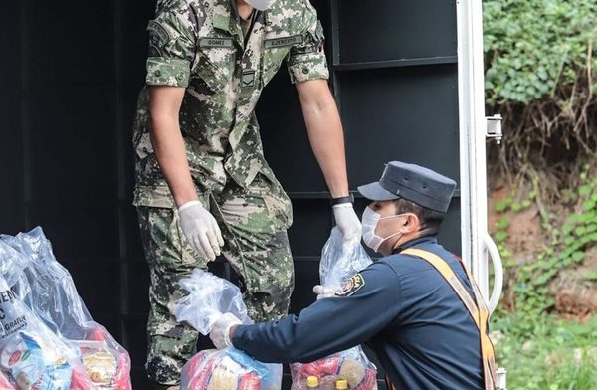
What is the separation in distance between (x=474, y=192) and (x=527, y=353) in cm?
499

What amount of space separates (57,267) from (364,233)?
95 centimetres

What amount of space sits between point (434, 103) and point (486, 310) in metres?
1.77

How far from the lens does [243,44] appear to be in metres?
5.57

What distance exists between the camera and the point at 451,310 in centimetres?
431

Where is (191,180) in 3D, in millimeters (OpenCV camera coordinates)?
(-312, -42, 5275)

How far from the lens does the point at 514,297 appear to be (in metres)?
12.1

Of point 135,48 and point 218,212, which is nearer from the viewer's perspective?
point 218,212

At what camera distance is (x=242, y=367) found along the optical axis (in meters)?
4.65

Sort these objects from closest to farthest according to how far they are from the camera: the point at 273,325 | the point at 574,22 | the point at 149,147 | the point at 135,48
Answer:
the point at 273,325
the point at 149,147
the point at 135,48
the point at 574,22

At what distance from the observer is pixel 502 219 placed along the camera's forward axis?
12299 millimetres

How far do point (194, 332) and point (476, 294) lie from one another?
1220 millimetres

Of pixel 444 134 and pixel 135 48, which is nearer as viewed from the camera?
pixel 444 134

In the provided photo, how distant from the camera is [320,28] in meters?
5.92

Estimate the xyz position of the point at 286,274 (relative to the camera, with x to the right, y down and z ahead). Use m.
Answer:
(-0.04, 0.26, 5.84)

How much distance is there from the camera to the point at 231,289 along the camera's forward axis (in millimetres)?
4930

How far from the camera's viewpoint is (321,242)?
6.66m

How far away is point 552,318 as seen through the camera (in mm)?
11781

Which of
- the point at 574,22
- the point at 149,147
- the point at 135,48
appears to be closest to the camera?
the point at 149,147

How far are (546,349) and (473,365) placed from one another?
6.42 meters

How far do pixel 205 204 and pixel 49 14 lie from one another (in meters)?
2.20

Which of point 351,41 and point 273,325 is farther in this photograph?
point 351,41

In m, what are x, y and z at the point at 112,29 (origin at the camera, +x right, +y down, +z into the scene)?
(-0.77, -0.69, 7.48)
